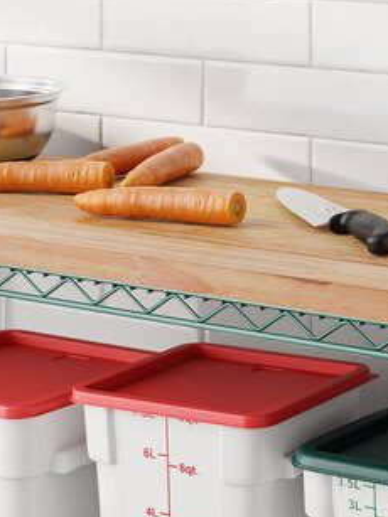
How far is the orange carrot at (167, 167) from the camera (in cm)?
367.3
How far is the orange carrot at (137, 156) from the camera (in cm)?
376.3
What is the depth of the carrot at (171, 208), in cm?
334.4
